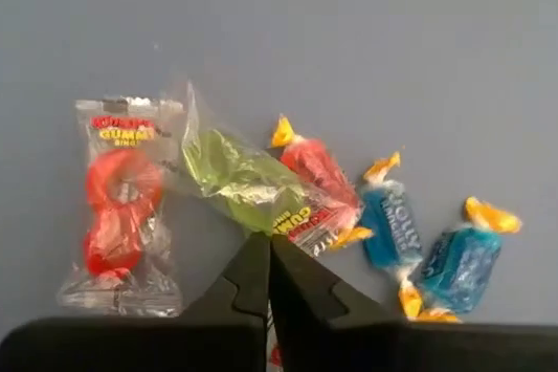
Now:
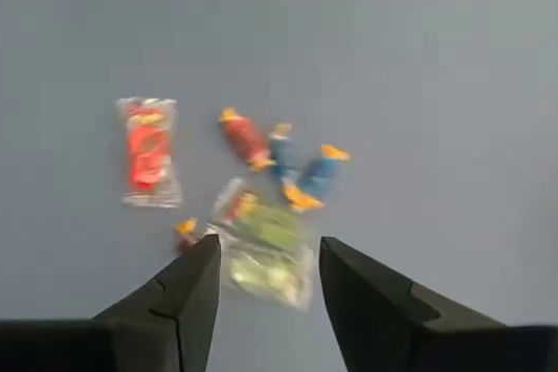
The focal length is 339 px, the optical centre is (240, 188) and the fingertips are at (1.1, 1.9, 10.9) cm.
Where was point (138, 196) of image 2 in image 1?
[93, 292]
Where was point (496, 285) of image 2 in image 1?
out of view
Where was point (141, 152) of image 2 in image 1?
[108, 202]
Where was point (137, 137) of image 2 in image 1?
[103, 172]
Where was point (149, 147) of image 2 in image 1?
[124, 193]
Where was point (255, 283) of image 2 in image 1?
out of view
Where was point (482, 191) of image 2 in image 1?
out of view
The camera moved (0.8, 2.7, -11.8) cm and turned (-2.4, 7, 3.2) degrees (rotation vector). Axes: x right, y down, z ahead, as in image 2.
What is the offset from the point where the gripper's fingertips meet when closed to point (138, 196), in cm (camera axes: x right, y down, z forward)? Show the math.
In image 1: (93, 292)
Lens distortion: small
Corrected for the turn = (93, 292) rotated by (2.4, -7, -3.2) degrees = (49, 292)
Shift in y = 292 - 196 = 96 px
Pixels from centre = 292 - 188 = 104 px
Depth = (focal length × move down - pixels from centre × move ahead) / shift = (339 × 2.7 - 104 × (-11.8)) / 96 = (915.3 - (-1227.2)) / 96 = 2142.5 / 96 = 22.3 cm
Right of the camera = (x - centre x) × depth / focal length = (138 - 240) × 22.3 / 339 = -6.7 cm
Down from the camera = (y - centre y) × depth / focal length = (196 - 188) × 22.3 / 339 = 0.5 cm
From the fingertips = (right, down, depth) - fingertips = (-6.7, 0.5, 22.3) - (1.1, 1.9, 10.9) = (-7.8, -1.4, 11.4) cm
Would closing now pinch that exact spot? no
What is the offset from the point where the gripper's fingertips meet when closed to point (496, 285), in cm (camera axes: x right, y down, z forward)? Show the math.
In image 1: out of view, so can't triangulate
Depth by eye ≈ 25.4 cm
Right of the camera ≈ 19.5 cm
Down from the camera ≈ 7.4 cm
From the fingertips = (right, down, depth) - fingertips = (19.5, 7.4, 25.4) - (1.1, 1.9, 10.9) = (18.4, 5.5, 14.5) cm
Would closing now pinch that exact spot? no
